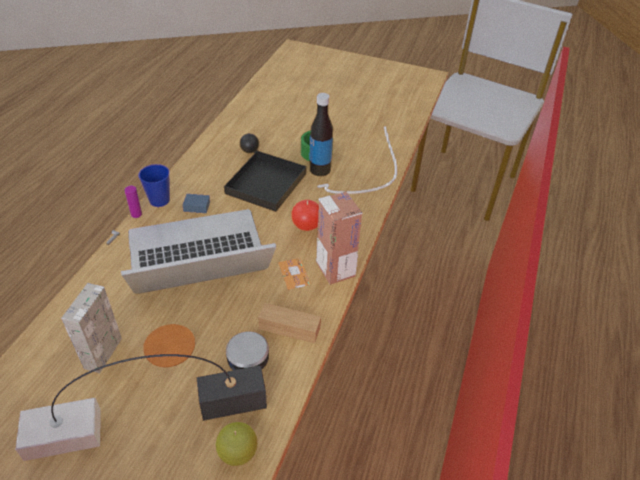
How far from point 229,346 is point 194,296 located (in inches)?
7.30

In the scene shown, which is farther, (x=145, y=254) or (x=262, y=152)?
(x=262, y=152)

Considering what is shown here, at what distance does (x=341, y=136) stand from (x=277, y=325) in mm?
734

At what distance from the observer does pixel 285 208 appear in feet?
4.991

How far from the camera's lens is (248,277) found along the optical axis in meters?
1.351

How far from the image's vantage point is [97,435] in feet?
3.442

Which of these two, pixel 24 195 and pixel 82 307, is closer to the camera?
pixel 82 307

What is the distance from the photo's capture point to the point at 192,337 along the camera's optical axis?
1224 millimetres

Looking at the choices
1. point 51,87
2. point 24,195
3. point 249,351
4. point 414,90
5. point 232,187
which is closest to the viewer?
point 249,351

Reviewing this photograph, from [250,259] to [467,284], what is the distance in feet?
4.855

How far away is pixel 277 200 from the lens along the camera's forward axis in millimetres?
1538

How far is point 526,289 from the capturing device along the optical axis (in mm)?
1142

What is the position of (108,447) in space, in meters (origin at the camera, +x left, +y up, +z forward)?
(0.376, -0.369, 1.056)

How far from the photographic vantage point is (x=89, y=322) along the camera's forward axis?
108.1 cm

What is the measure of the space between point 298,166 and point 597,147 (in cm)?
227.7

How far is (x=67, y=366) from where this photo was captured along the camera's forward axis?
117.1 centimetres

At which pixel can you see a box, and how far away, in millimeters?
(92, 327), 1096 millimeters

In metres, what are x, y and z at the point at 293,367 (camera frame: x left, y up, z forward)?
(0.053, -0.255, 1.186)
